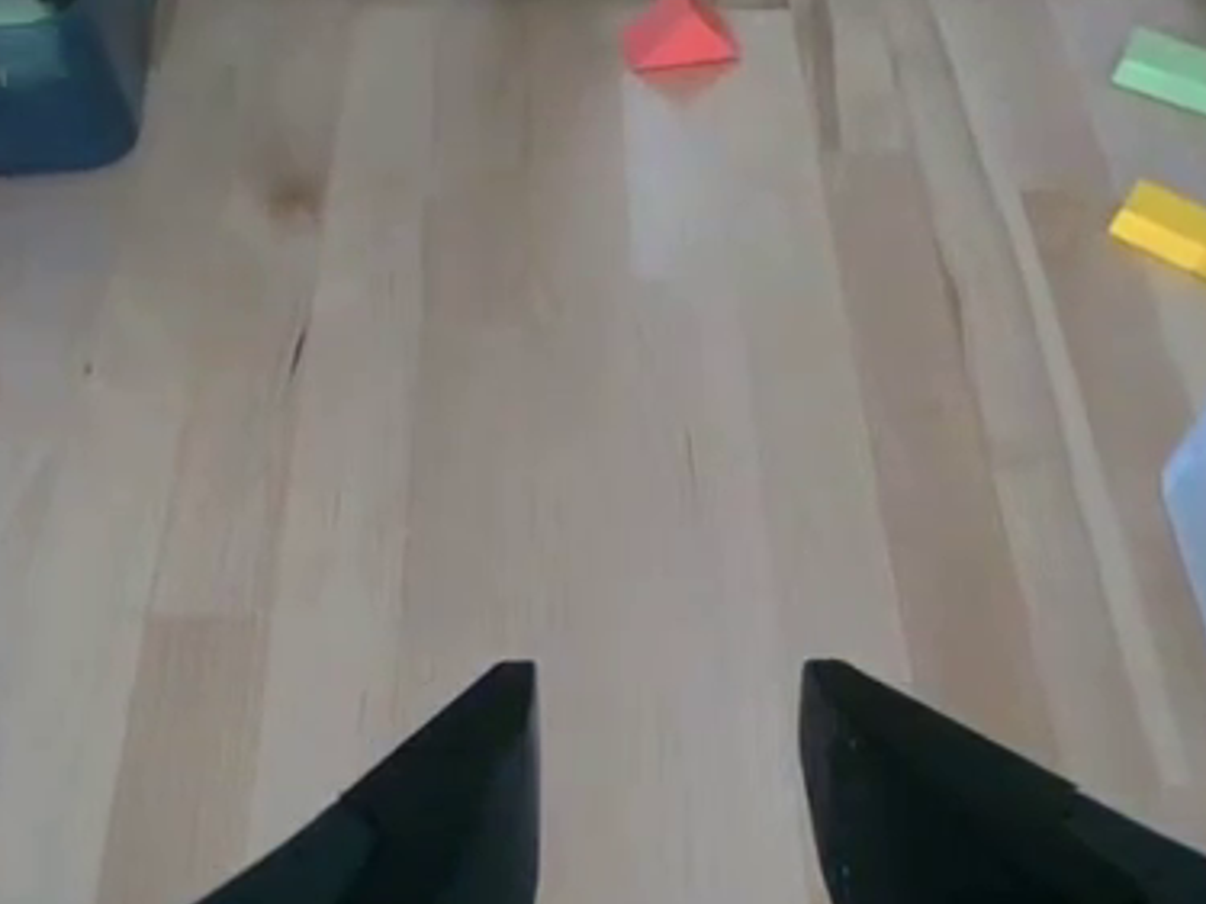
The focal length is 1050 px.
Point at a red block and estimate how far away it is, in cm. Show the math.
Pixel: (676, 36)
Edge pixels: (625, 32), (721, 22)
Apparent size = √((721 − 625)² + (32 − 22)²) = 97 px
Physical size ≈ 4.9 cm
Depth = focal length × physical size / apparent size = 1050 × 4.9 / 97 = 53.0 cm
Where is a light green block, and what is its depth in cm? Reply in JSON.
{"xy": [1197, 78], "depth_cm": 51.8}
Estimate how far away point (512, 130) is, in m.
0.509
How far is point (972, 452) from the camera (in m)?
0.428
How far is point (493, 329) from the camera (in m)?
0.452
